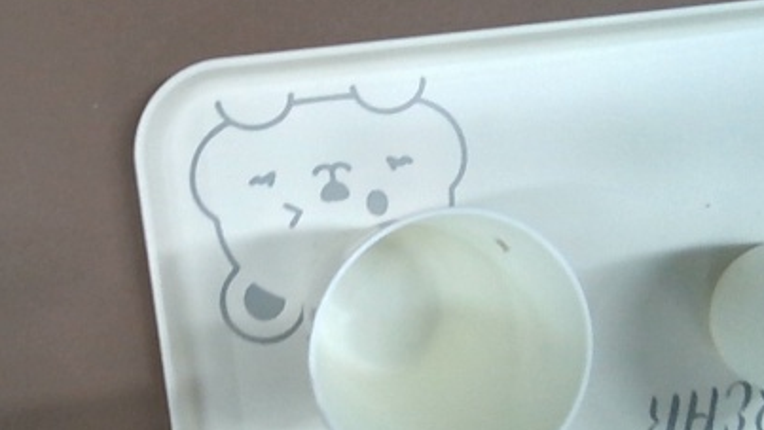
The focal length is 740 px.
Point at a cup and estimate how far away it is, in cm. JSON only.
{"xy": [452, 340], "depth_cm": 27.8}
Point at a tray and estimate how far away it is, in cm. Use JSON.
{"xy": [668, 141], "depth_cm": 28.4}
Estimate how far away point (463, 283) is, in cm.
27.7
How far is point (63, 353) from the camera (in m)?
0.267
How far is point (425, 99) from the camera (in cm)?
27.4
